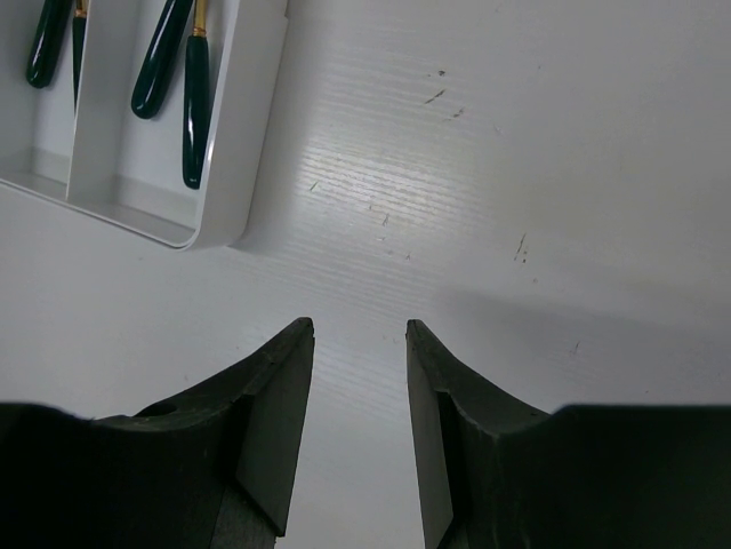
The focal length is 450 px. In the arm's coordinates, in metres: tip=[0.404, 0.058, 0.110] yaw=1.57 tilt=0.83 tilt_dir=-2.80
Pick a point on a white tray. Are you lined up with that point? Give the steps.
White tray: at (105, 162)
Going straight down, the gripper lands at: (427, 290)
Gap right in the picture ≈ -0.210 m
Gap up in the picture ≈ 0.074 m
Picture right, in the arm's axes = (cos(yaw), sin(yaw)) = (cos(1.57), sin(1.57)) = (0.001, 1.000)
Picture up, in the arm's axes = (-sin(yaw), cos(yaw)) = (-1.000, 0.001)
Move = gap right × picture right + gap up × picture up = -0.210 × (0.001, 1.000) + 0.074 × (-1.000, 0.001) = (-0.074, -0.210) m
Target = tip + move = (0.404, 0.058) + (-0.074, -0.210) = (0.330, -0.152) m
Length of the move = √((-0.074)² + (-0.210)²) = 0.223 m
Lined up (within 0.02 m)? 0.223 ≥ 0.02, so no
